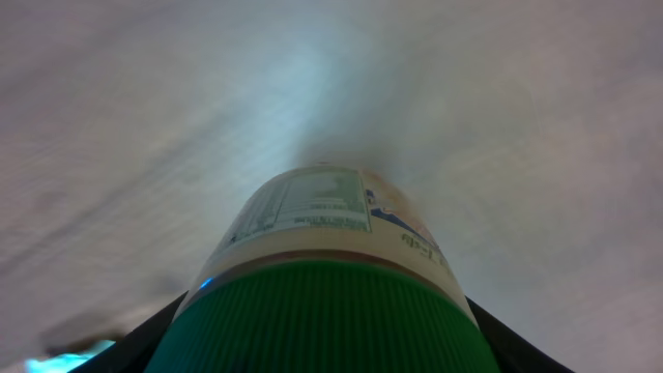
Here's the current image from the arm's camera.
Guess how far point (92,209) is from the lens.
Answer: Around 0.284 m.
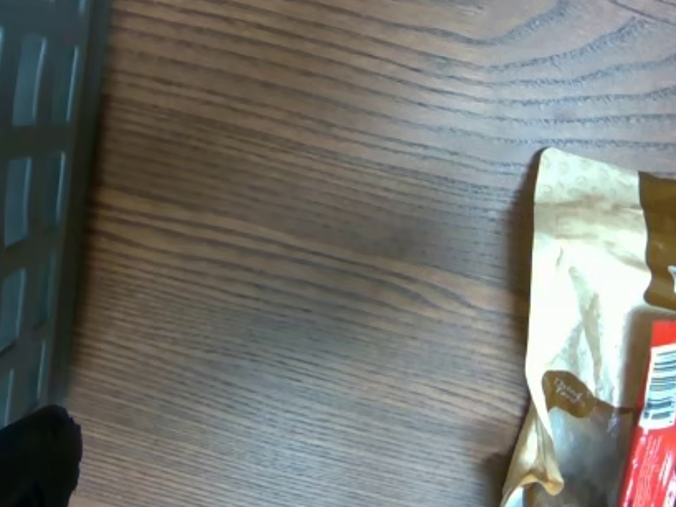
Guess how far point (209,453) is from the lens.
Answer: Around 0.271 m.
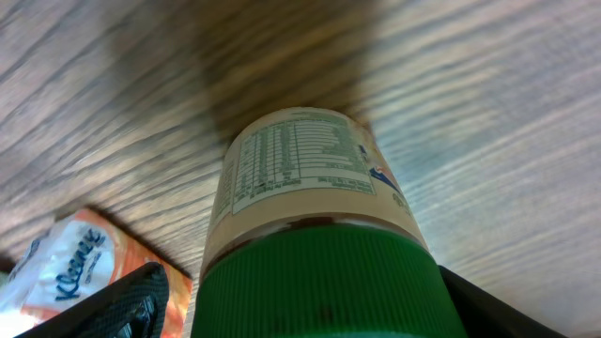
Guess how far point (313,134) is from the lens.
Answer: Around 0.100 m.
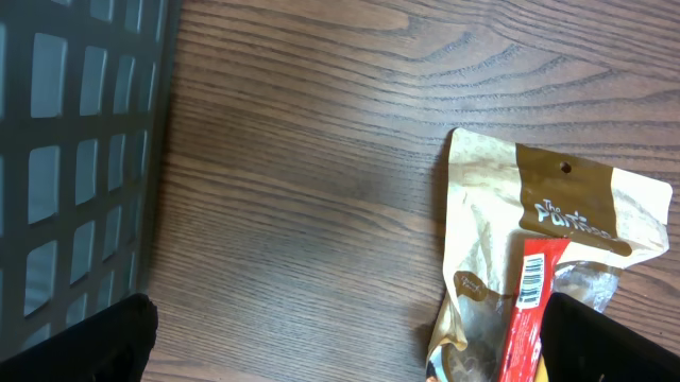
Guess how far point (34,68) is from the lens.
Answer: Around 0.116 m.
